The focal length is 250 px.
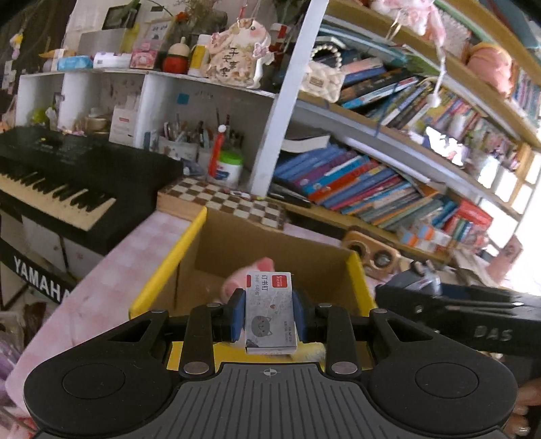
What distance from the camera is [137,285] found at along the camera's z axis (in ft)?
1.089

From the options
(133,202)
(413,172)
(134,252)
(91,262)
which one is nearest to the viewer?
(134,252)

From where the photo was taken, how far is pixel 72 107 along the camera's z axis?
0.647 meters

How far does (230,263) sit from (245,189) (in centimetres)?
40.4

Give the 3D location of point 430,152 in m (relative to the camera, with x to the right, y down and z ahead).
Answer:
(0.434, -0.222, 0.563)

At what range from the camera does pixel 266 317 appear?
0.419 feet

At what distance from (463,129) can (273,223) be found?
655 mm

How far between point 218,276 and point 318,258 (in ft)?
0.538

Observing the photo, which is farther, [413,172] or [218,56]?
[413,172]

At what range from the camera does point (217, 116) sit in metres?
0.760

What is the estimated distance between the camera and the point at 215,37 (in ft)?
1.503

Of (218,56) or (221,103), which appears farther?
(221,103)

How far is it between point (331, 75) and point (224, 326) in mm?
606

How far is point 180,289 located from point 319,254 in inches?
8.18

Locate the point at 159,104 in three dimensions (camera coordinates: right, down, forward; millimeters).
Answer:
(-370, -428, 696)

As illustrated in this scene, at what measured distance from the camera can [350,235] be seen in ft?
1.758

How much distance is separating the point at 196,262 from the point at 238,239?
8.5 cm

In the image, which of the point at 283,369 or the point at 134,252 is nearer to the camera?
the point at 283,369

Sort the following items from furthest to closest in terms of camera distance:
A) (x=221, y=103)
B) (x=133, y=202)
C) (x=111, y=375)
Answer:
(x=221, y=103)
(x=133, y=202)
(x=111, y=375)

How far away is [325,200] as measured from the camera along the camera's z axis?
28.56 inches

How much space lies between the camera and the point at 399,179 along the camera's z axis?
2.223 ft

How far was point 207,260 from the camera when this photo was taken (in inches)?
15.45

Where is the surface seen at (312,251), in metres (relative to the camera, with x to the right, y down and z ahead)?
(0.061, 0.026, 0.372)
